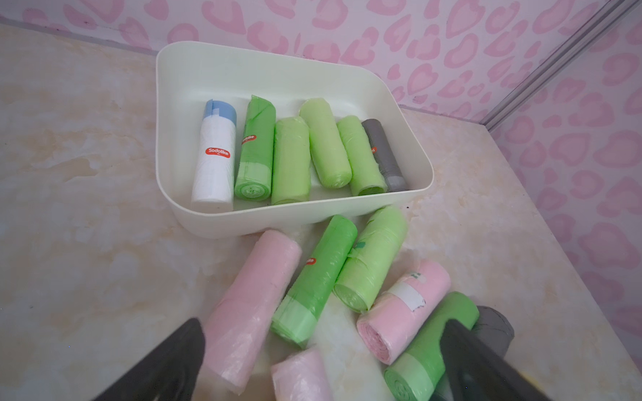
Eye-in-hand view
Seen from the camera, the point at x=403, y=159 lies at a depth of 41 cm.
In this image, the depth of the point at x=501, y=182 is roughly 56 cm.
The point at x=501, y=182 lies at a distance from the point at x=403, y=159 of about 32 cm.
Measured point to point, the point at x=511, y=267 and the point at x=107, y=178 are 63 cm apart.
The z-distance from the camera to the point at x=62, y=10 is 36 cm.
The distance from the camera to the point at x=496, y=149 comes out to 63 cm.
